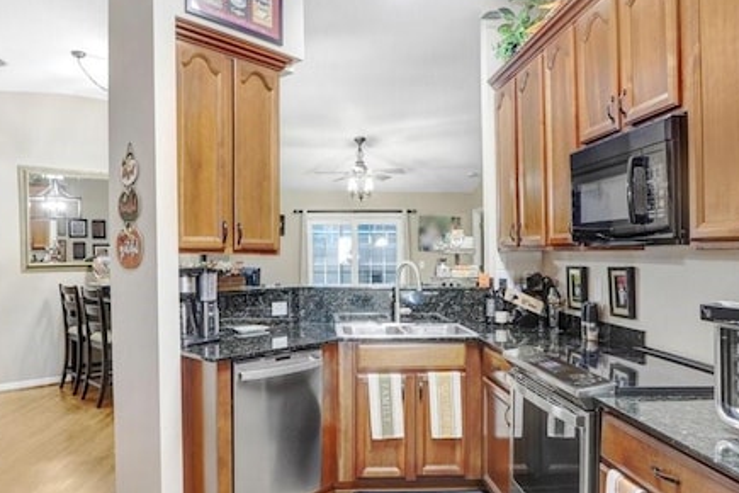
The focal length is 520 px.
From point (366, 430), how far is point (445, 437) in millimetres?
434

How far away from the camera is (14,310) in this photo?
15.6 feet

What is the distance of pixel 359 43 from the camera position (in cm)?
398

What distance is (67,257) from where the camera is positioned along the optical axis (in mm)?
5058

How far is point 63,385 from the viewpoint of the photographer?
4851 mm

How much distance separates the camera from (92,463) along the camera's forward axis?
10.5 ft

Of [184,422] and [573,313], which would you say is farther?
[573,313]

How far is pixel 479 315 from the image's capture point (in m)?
3.59

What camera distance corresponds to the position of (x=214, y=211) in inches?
102

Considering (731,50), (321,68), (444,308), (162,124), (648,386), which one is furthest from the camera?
(321,68)

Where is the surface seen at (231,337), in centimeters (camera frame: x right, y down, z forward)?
(-75, 49, 279)

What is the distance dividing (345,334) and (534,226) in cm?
117

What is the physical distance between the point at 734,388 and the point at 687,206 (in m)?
0.62

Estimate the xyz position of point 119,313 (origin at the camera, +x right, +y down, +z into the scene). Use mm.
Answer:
(-1249, 335, 2532)

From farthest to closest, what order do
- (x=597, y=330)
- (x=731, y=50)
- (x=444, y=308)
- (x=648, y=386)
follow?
(x=444, y=308), (x=597, y=330), (x=648, y=386), (x=731, y=50)

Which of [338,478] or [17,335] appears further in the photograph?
[17,335]

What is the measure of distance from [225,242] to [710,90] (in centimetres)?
206

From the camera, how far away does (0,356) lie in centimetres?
467

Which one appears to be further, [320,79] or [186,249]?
[320,79]

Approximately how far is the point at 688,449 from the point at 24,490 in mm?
3203

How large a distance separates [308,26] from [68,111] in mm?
2925

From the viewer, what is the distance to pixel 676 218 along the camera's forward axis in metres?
1.79

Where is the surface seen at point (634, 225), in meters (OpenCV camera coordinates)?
(0.93, -0.08, 1.93)
